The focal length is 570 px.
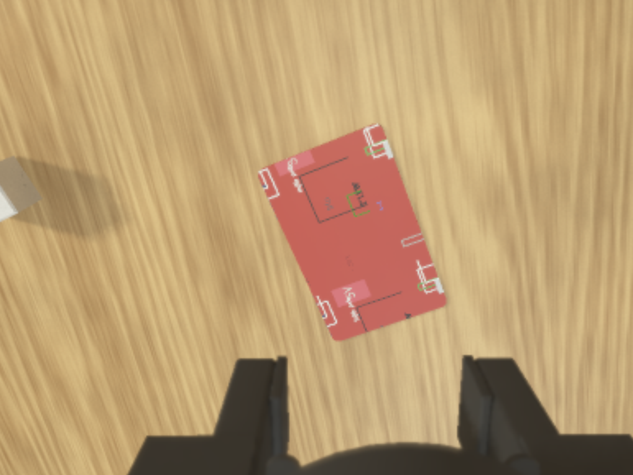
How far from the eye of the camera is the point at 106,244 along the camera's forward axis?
25.0cm

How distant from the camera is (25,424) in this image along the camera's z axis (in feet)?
0.945

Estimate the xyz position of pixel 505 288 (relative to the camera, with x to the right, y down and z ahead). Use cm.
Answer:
(8.2, 2.2, 24.6)

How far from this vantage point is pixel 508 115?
22.0cm

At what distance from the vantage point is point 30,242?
0.827ft

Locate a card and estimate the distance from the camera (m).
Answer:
(354, 232), 0.240 m

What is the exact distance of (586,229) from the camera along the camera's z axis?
0.234 metres

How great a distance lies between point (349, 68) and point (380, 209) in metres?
0.058

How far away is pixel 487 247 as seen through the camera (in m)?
0.240

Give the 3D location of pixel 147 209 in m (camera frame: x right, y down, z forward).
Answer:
(-0.071, -0.012, 0.243)

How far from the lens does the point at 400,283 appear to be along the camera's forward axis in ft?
0.811

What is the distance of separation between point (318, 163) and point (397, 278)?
0.199 ft

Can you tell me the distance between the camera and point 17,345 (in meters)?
0.272
